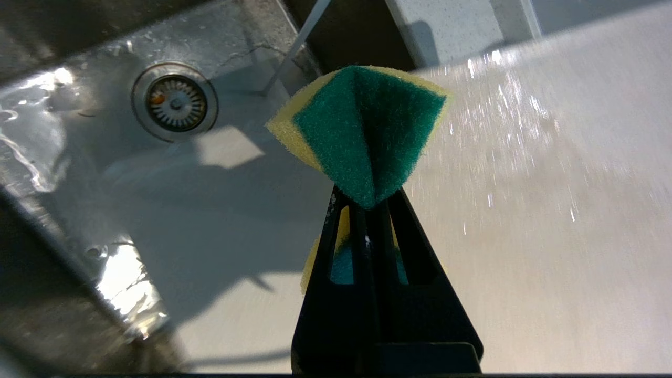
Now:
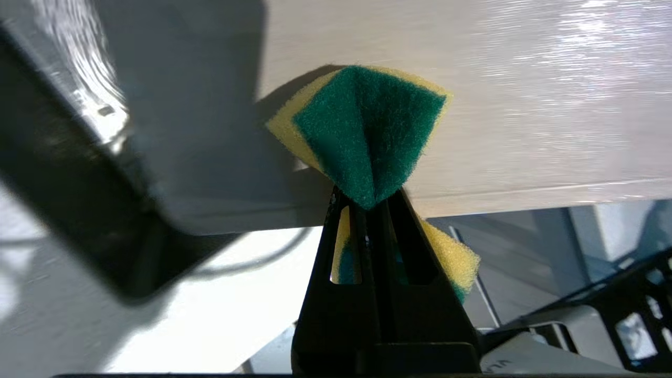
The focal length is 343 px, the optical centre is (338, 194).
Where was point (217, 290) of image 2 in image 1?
out of view
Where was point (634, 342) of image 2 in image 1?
out of view
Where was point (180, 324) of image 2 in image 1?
out of view
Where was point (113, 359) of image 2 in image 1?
out of view
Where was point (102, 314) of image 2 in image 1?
out of view
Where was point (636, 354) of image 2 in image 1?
out of view
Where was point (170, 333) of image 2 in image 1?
out of view
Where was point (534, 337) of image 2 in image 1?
out of view
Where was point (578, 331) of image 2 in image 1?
out of view
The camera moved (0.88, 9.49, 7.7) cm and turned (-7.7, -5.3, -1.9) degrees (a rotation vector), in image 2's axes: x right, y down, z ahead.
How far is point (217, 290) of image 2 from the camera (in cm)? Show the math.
Match in image 1: out of view, so can't triangulate
Estimated depth: about 29.5 cm
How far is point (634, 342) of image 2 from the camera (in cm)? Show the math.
Match in image 1: out of view, so can't triangulate
Estimated depth: about 44.6 cm
